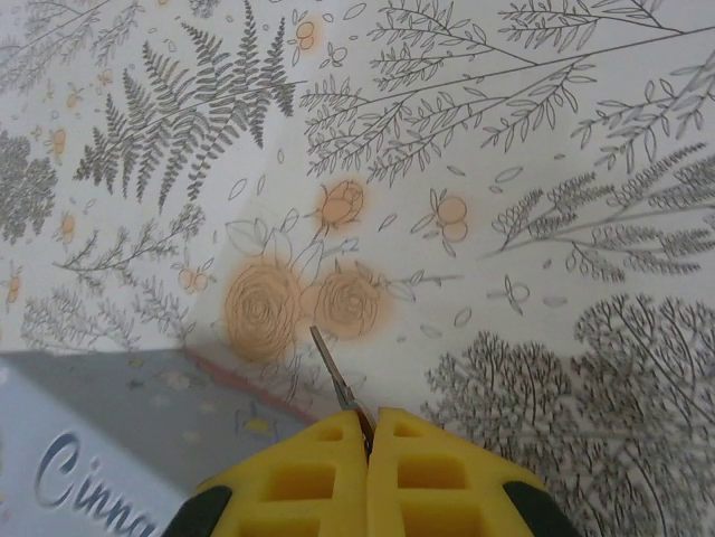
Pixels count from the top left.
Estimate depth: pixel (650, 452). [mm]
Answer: 121
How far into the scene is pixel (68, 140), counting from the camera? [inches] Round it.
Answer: 10
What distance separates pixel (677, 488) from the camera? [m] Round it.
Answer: 0.12
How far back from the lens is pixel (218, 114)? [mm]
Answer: 211
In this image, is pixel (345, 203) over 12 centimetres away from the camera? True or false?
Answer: True.
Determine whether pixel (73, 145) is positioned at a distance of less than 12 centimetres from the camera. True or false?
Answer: False.
